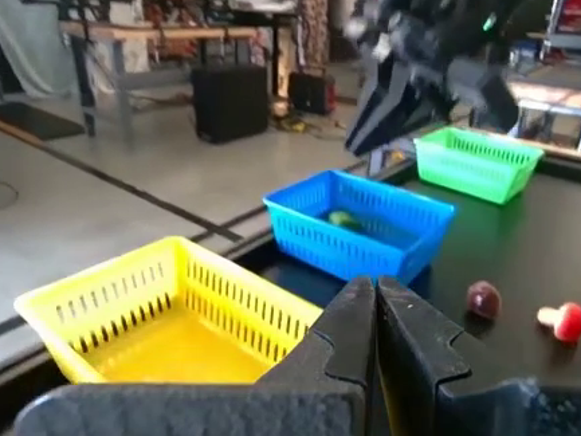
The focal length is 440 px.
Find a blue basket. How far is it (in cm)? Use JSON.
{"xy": [403, 219], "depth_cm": 44.6}
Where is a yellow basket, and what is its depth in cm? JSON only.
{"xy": [167, 317], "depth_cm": 32.5}
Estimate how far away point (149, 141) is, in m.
3.50
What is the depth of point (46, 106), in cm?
416.5
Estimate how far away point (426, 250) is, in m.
0.38
